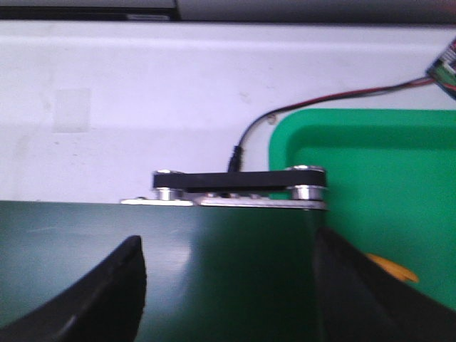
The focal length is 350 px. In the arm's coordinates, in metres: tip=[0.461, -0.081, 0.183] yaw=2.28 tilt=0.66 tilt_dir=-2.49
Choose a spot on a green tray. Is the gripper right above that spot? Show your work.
Green tray: at (388, 159)
Where the gripper would land: (227, 265)
Gap right in the picture ~ 0.135 m
Gap up in the picture ~ 0.082 m
Picture right, in the arm's axes = (cos(yaw), sin(yaw)) = (cos(2.28), sin(2.28)) = (-0.651, 0.759)
Picture up, in the arm's axes = (-sin(yaw), cos(yaw)) = (-0.759, -0.651)
Move = gap right * picture right + gap up * picture up = 0.135 * (-0.651, 0.759) + 0.082 * (-0.759, -0.651) = (-0.150, 0.049) m
Target = tip + move = (0.461, -0.081) + (-0.150, 0.049) = (0.311, -0.032) m
Distance to move = sqrt((-0.150)**2 + 0.049**2) = 0.158 m
Lined up (within 0.02 m)? 0.158 >= 0.02, so no
